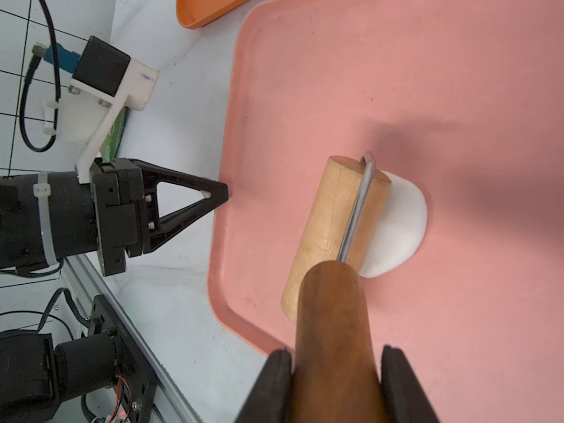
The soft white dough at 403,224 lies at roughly 18.2 cm from the camera.
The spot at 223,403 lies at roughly 32.6 cm from the camera.
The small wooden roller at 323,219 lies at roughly 17.3 cm from the camera.
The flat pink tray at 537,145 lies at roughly 13.7 cm from the camera.
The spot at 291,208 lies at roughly 25.8 cm from the camera.
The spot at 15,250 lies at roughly 23.5 cm from the camera.
